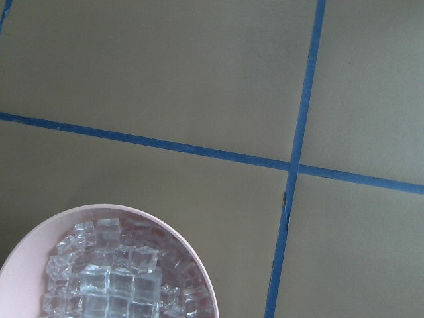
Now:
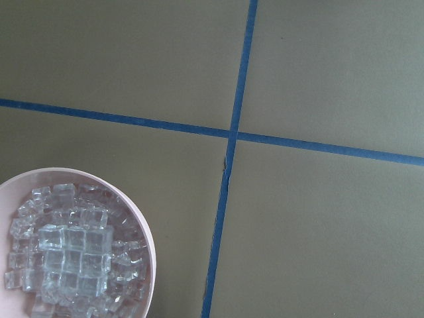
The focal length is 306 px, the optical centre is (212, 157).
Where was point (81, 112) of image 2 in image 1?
[125, 136]
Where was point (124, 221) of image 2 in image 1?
[176, 264]
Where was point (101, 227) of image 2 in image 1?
[150, 270]
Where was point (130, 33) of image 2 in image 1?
[182, 53]
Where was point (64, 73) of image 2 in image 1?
[109, 93]
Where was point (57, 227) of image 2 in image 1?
[100, 269]
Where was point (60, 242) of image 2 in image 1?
[104, 287]
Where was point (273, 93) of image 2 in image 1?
[339, 122]
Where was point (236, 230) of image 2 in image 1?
[297, 276]
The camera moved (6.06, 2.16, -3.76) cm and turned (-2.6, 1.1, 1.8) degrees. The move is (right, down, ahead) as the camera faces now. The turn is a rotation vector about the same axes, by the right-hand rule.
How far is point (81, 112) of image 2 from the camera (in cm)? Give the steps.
Match in image 1: (125, 136)
Lens distortion: small
Corrected for the turn = (125, 136) rotated by (2.6, -1.1, -1.8) degrees = (117, 125)
Disparity in x = 117 - 81 = 36 px
Pixels from centre = 117 - 212 = -95 px
Depth = (focal length · move right - pixels from centre · move ahead) / disparity = (306 · 6.06 - (-95) · (-3.76)) / 36 = (1854.36 - 357.2) / 36 = 1497.16 / 36 = 41.6 cm
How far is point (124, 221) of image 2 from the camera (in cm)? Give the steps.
Match in image 1: (176, 264)
Lens distortion: small
Corrected for the turn = (176, 264) rotated by (2.6, -1.1, -1.8) degrees = (174, 250)
Disparity in x = 174 - 124 = 50 px
Pixels from centre = 174 - 212 = -38 px
Depth = (focal length · move right - pixels from centre · move ahead) / disparity = (306 · 6.06 - (-38) · (-3.76)) / 50 = (1854.36 - 142.88) / 50 = 1711.48 / 50 = 34.2 cm
